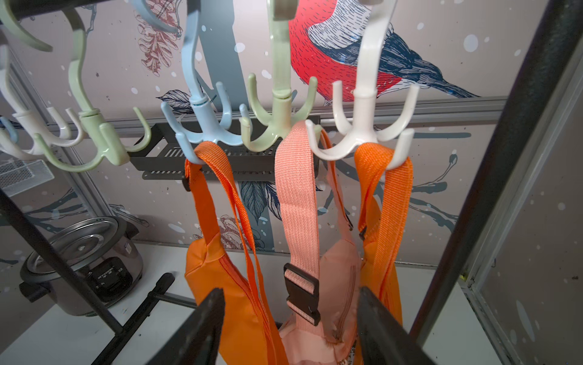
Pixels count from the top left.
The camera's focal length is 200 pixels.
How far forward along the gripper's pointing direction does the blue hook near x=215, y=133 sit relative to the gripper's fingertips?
116 mm in the pointing direction.
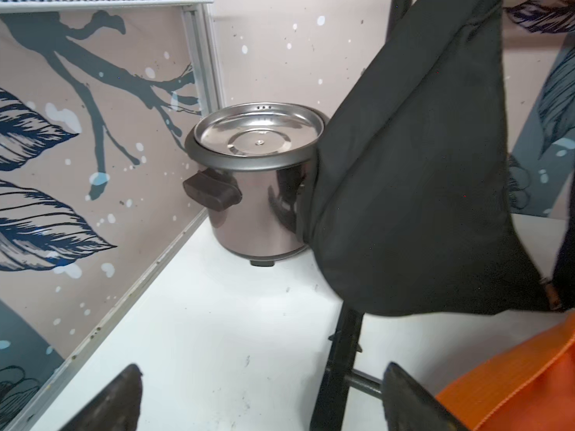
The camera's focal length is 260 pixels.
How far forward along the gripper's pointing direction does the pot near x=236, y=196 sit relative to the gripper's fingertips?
234 mm in the pointing direction.
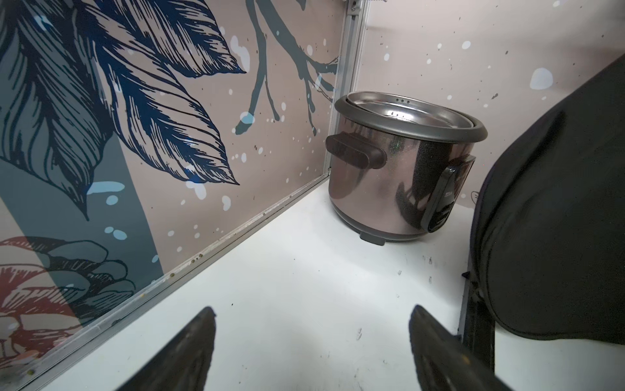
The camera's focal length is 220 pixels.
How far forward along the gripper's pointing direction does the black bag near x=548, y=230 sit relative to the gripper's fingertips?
93 mm in the pointing direction.
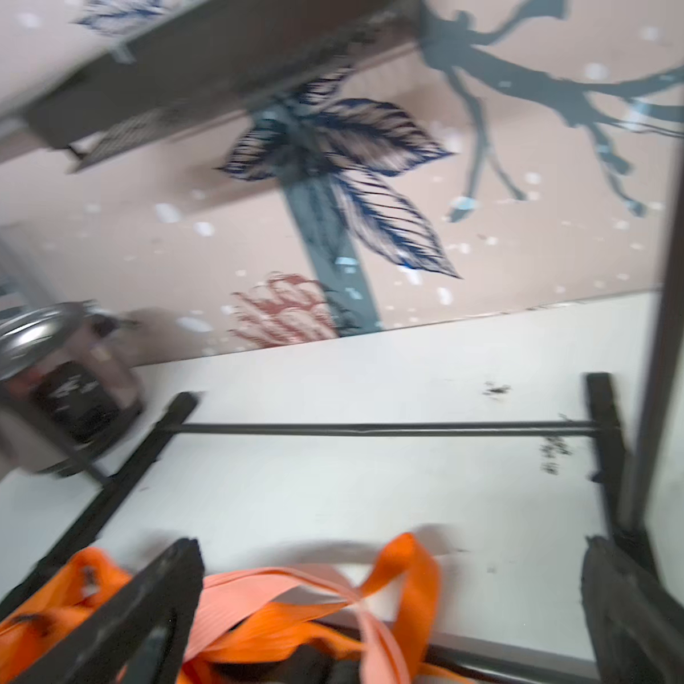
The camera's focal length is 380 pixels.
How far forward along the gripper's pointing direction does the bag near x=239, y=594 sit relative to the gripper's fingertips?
121 mm in the pointing direction.
